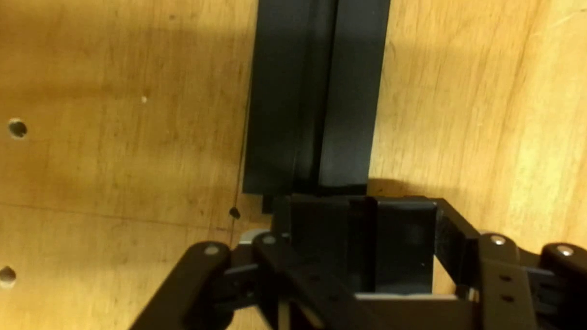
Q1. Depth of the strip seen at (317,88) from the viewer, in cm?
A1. 18.9 cm

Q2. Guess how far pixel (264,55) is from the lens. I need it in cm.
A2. 18.4 cm

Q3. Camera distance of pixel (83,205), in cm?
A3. 19.3 cm

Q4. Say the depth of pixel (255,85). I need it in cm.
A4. 18.6 cm

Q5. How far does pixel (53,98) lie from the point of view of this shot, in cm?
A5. 18.6 cm

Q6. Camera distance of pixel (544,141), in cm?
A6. 19.9 cm

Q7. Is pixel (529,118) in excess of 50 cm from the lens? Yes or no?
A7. no

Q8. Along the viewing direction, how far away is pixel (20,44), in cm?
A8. 18.3 cm

